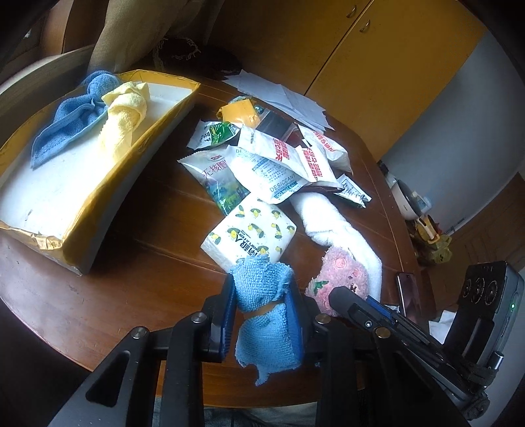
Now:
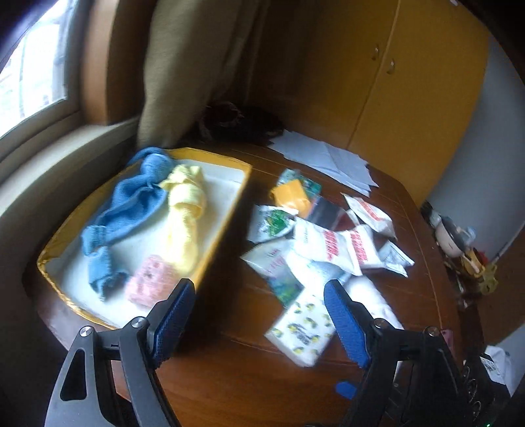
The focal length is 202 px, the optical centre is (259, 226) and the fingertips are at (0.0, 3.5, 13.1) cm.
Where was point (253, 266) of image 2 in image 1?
[190, 169]
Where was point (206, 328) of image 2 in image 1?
[129, 240]
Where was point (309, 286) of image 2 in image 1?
[255, 191]
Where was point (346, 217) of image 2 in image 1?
[299, 137]
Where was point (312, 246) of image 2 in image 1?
[259, 146]
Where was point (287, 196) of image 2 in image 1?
[235, 112]
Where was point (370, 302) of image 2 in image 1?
[328, 217]
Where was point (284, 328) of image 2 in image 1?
[223, 232]
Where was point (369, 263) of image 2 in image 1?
[323, 180]
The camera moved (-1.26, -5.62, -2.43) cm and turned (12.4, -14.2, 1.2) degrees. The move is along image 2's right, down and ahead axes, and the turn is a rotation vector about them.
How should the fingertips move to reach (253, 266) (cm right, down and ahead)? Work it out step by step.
Same point in image 1: (190, 169)
Lens distortion: too large to triangulate
Estimated depth: about 21.9 cm
Right of the camera = (x - centre x) * depth / focal length = (253 - 259) * 21.9 / 202 = -0.7 cm
Down from the camera = (y - centre y) * depth / focal length = (266 - 226) * 21.9 / 202 = 4.3 cm
Offset = (right, down, depth) - fingertips = (-0.7, 4.3, 21.9) - (0.0, 3.5, 13.1) = (-0.7, 0.8, 8.8) cm
Is that point where the fingertips would close? no
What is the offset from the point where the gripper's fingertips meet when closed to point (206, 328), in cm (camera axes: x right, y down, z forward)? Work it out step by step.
Same point in image 1: (129, 240)
Lens distortion: too large to triangulate
Estimated depth: about 17.3 cm
Right of the camera: about -5.1 cm
Down from the camera: about 9.9 cm
Offset = (right, down, depth) - fingertips = (-5.1, 9.9, 17.3) - (0.0, 3.5, 13.1) = (-5.1, 6.4, 4.2) cm
Is that point where the fingertips would close? no
